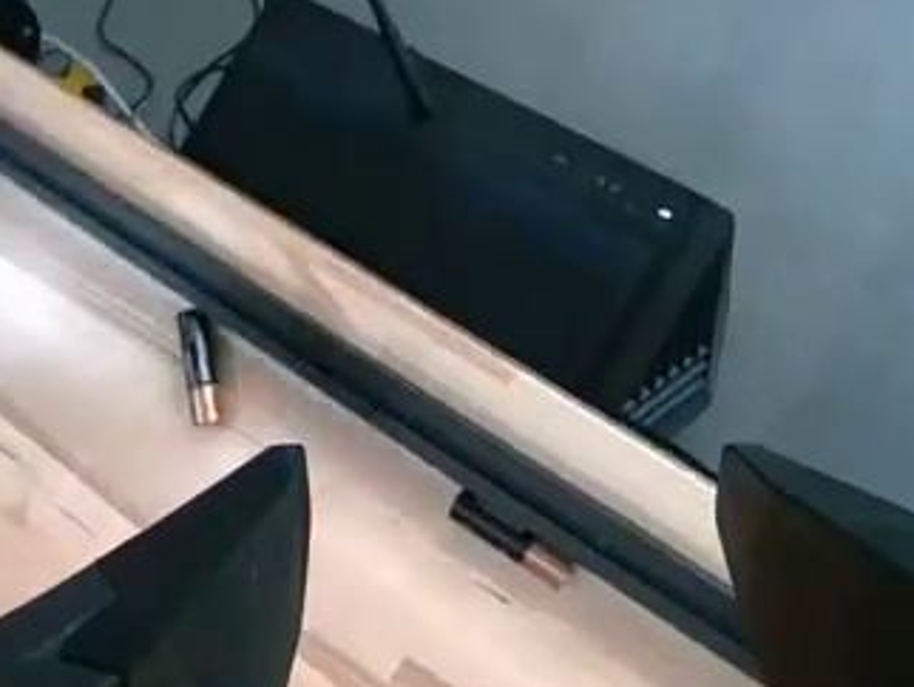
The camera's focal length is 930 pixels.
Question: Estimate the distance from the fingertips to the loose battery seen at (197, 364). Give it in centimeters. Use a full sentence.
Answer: The gap from the gripper tips to the loose battery seen at (197, 364) is around 29.3 cm.

